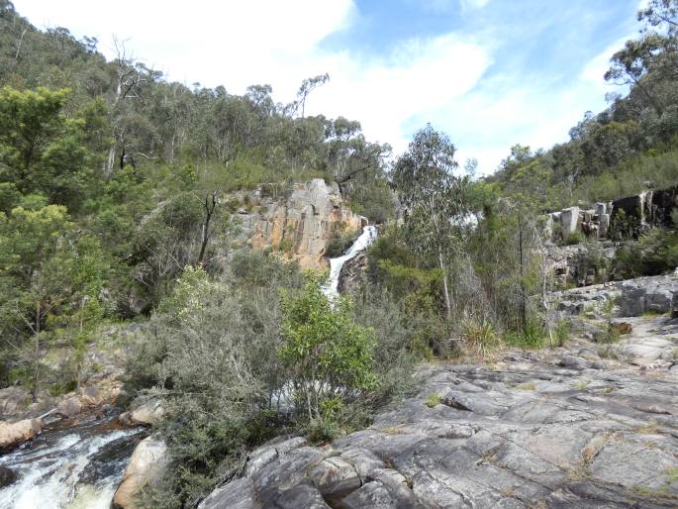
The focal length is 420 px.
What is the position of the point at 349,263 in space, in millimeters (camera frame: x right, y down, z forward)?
(758, 654, 28969)

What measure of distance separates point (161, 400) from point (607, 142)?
144 ft

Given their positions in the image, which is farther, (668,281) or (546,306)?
(668,281)

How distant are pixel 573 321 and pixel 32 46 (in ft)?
190

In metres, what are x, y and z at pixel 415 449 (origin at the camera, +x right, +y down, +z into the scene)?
(1.02, 2.61, 5.59)

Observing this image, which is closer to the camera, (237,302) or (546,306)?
(237,302)

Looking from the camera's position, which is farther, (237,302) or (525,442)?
(237,302)

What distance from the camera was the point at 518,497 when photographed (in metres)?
4.20

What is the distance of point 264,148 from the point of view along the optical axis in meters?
46.1

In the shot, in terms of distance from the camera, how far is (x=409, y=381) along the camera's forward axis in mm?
8141

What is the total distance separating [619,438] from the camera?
192 inches

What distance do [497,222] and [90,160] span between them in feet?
70.1

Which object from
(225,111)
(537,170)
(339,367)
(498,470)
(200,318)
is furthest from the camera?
(225,111)

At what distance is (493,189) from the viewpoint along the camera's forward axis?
52.1 feet

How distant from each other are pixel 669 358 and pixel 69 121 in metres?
26.2

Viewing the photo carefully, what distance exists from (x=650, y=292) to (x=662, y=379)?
8.42m

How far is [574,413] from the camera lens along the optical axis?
19.2 feet

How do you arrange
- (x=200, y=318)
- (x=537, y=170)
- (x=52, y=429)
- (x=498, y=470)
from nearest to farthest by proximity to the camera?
(x=498, y=470) < (x=200, y=318) < (x=52, y=429) < (x=537, y=170)

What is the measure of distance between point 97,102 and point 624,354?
27.6 m

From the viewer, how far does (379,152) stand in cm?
4969

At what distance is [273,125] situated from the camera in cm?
4800

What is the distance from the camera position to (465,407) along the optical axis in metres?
6.93

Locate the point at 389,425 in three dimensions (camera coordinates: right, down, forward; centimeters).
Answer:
(82, 278, 679)
